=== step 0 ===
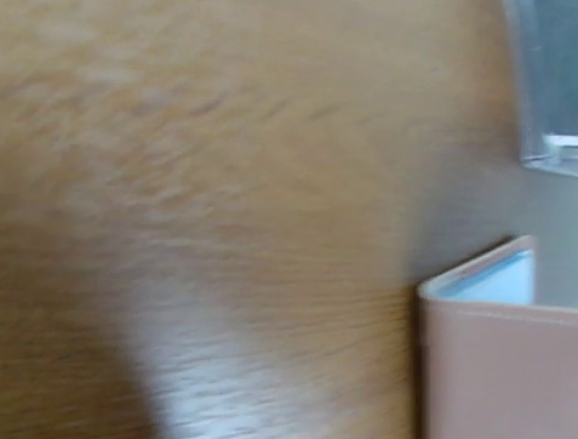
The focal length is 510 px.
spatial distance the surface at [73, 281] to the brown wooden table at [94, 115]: 3.0 cm.
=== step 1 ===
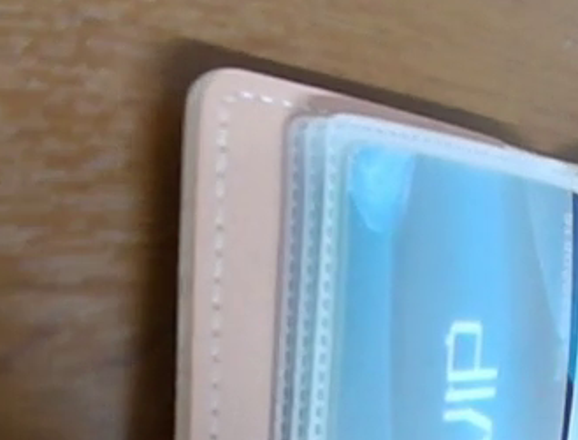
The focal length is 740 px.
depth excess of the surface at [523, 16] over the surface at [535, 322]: 2.3 cm.
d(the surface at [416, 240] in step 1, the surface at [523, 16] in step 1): 5.9 cm.
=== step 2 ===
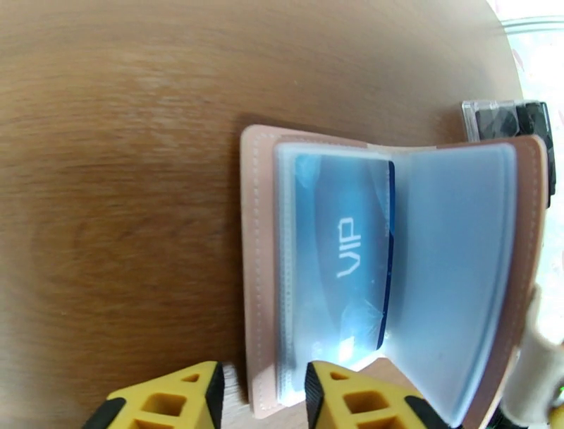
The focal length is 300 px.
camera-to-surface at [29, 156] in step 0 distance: 8.0 cm.
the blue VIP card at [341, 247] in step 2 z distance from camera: 9.0 cm.
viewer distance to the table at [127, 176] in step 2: 7.2 cm.
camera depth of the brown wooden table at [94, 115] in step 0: 8.7 cm.
